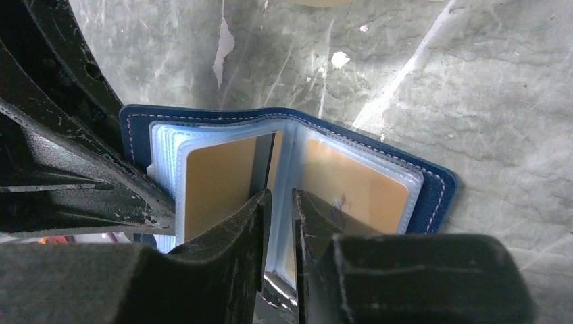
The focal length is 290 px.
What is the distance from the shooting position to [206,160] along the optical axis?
12.1 cm

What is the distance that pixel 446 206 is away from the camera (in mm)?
106

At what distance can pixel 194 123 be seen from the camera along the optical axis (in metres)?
0.119

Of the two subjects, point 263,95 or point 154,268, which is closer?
point 154,268

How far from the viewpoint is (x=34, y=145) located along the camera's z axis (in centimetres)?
11.8

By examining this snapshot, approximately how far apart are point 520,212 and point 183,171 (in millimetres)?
119

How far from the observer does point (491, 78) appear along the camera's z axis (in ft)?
0.297

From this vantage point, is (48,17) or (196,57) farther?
(196,57)

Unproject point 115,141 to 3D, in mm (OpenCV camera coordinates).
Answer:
(-77, -8, 128)

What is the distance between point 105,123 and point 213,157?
52 millimetres

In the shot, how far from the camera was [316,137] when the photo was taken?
0.137 meters

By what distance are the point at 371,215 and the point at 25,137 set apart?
145 mm

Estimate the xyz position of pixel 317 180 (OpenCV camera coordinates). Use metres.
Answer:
(0.012, 0.010, 0.142)

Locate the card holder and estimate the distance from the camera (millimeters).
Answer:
[419,196], 111 millimeters

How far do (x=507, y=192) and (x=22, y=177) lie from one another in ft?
0.607

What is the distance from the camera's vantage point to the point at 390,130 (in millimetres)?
116

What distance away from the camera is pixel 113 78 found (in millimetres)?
300
